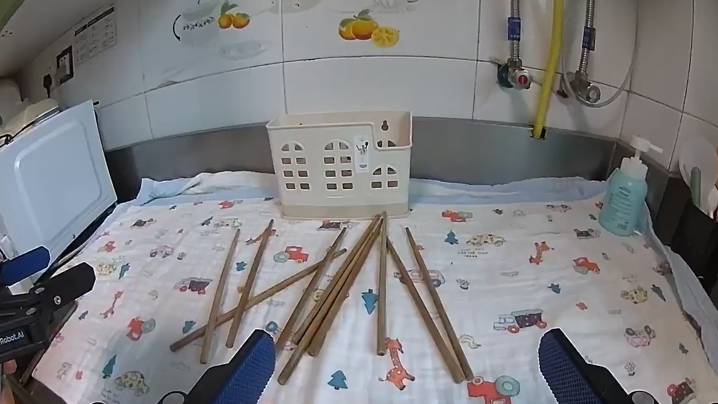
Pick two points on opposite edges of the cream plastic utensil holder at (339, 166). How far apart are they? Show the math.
True span ≈ 15.4 cm
Opposite edges: (339, 112), (342, 219)
Span in the image = √((342 − 339)² + (219 − 112)²) = 107 px
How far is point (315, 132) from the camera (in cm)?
38.7
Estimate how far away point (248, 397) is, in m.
0.08
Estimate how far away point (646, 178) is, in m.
0.44
